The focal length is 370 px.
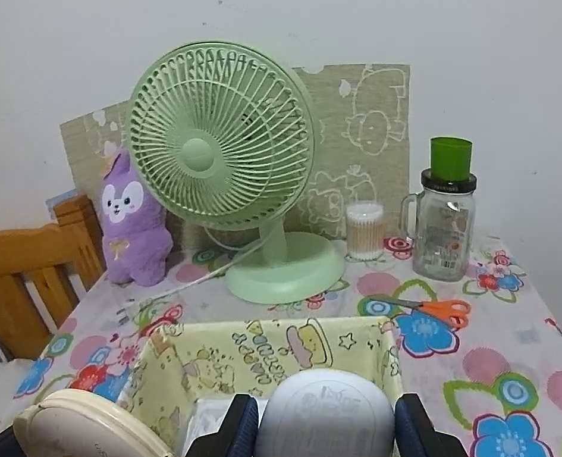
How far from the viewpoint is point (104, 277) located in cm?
61.7

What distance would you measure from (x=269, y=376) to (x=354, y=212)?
0.961 feet

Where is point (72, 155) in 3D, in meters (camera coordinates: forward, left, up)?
(0.603, 0.389, 0.157)

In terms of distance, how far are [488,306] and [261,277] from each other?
11.79 inches

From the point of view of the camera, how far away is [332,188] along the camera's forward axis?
1.919 feet

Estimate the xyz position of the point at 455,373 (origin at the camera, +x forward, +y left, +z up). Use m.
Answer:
(0.312, -0.172, -0.138)

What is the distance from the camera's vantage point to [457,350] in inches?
13.33

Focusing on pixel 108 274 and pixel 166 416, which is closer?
pixel 166 416

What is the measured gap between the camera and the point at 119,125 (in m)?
0.576

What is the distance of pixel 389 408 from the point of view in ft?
0.334

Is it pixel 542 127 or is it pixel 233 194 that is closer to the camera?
pixel 233 194

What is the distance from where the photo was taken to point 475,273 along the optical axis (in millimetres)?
463

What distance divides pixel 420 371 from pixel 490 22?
515 mm

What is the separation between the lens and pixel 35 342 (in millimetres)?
790

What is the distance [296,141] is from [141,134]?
17.2 centimetres

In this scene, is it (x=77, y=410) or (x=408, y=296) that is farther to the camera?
(x=408, y=296)

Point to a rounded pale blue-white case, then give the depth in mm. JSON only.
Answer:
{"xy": [325, 448], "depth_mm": 93}

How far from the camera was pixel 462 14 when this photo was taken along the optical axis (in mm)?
437
